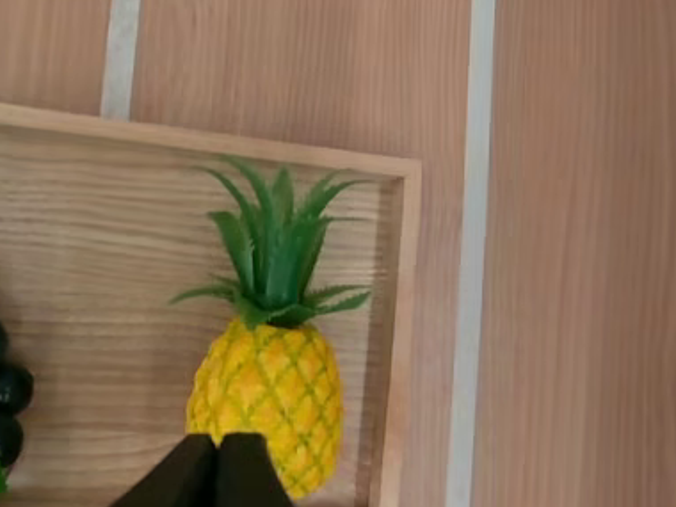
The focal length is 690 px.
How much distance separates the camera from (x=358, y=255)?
0.988ft

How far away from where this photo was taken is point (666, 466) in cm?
33.7

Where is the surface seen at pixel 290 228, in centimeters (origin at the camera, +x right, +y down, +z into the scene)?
(-1.7, -0.9, 24.4)

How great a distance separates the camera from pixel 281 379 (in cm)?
23.4

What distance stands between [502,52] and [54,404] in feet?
0.835

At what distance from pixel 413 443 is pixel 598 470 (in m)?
0.093

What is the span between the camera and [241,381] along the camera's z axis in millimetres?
233

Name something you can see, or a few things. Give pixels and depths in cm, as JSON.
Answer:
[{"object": "pineapple", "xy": [264, 390], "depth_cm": 23.2}]

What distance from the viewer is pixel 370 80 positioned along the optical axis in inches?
12.47

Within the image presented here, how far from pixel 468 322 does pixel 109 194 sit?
168 mm

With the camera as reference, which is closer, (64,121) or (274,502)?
(274,502)

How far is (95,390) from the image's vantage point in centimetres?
27.1

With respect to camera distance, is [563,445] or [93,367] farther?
[563,445]

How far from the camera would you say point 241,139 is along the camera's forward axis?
0.277 metres

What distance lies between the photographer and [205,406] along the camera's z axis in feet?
0.781

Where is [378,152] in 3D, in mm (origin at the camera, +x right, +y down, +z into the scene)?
(18, -46, 315)

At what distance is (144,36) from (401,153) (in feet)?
0.406
